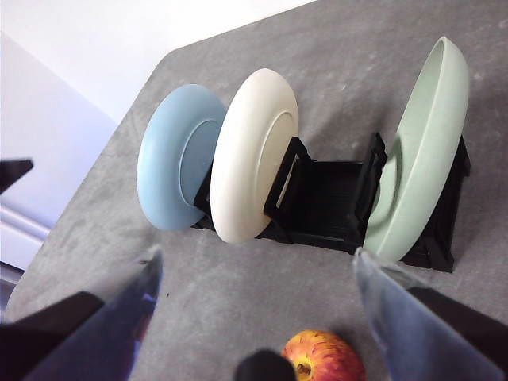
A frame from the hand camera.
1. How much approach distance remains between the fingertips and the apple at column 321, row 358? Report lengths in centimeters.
10.4 centimeters
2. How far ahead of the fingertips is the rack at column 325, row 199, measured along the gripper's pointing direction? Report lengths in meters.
0.293 meters
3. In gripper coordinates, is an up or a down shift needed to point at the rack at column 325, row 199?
down
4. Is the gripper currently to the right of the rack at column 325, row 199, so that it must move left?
no
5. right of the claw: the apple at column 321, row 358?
yes
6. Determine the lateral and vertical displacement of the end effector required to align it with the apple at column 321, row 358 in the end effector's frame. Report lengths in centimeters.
right: 5.0 centimeters, then down: 15.8 centimeters
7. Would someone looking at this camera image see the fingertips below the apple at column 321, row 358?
no
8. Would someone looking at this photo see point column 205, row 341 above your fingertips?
no
